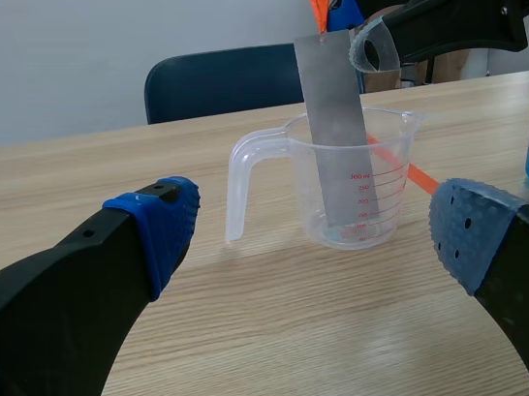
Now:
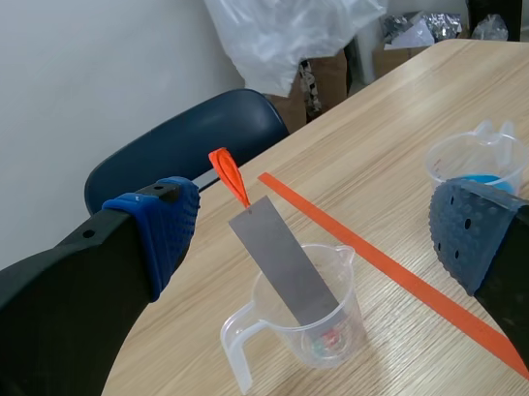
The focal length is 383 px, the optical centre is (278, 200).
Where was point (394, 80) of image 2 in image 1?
[499, 81]
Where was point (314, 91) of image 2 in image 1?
hidden
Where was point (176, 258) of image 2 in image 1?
on the gripper
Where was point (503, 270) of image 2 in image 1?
on the gripper
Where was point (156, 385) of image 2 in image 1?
hidden
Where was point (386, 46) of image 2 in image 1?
hidden
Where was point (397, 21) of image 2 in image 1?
hidden
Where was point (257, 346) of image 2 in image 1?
[261, 216]
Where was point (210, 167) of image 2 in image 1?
hidden
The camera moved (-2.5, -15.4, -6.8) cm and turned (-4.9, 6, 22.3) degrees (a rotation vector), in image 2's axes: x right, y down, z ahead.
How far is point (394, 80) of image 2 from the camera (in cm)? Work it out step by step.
Match in image 1: (499, 81)
Lens distortion: small
With the camera's turn undone = (499, 81) rotated by (4.9, -6, -22.3) degrees = (391, -17)
Disparity in y = -17 - 80 = -97 px
Pixels from centre = -17 - 200 = -217 px
Depth = (focal length * move down - pixels from centre * move ahead) / disparity = (383 * (-15.4) - (-217) * (-6.8)) / (-97) = (-5898.2 - 1475.6) / (-97) = -7373.8 / (-97) = 76.0 cm
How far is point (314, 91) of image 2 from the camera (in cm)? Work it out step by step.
Match in image 1: hidden, so can't triangulate
Depth by eye: about 202.9 cm
